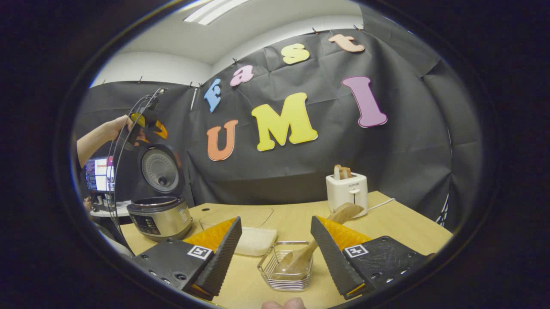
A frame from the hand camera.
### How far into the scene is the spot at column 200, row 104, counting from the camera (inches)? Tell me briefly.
40.7 inches or so.

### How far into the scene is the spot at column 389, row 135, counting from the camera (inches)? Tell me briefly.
18.8 inches or so.

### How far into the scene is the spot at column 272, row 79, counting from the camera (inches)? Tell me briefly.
28.4 inches or so.

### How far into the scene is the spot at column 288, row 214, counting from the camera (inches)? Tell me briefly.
22.9 inches or so.

